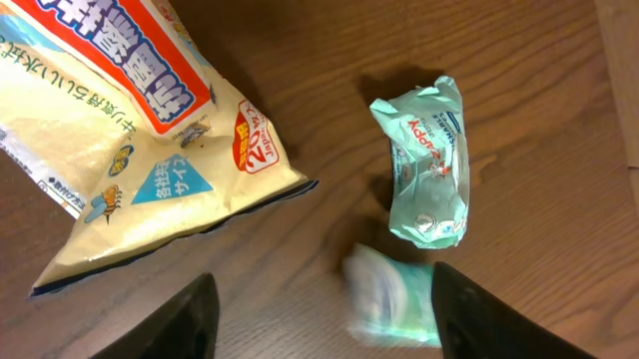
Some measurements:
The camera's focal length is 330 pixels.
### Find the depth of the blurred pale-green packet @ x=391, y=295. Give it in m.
0.206

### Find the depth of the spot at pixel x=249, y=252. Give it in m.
0.208

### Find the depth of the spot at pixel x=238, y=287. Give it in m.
0.207

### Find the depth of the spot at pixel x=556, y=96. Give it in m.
0.285

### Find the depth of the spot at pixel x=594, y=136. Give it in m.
0.304

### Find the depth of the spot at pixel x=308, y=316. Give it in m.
0.223

